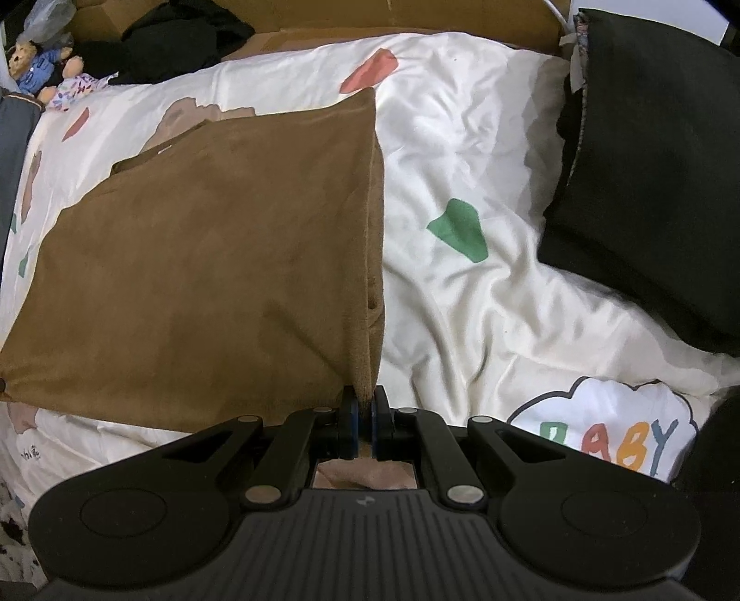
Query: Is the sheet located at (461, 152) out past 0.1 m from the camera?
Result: yep
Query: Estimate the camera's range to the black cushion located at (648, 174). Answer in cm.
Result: It's 14.8 cm away.
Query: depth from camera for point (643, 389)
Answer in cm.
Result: Roughly 19.4 cm from the viewpoint.
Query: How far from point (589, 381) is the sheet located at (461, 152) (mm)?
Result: That's roughly 220 mm.
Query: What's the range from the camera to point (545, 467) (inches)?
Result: Roughly 2.4 in from the viewpoint.
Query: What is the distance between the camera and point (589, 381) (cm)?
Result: Approximately 20.7 cm.
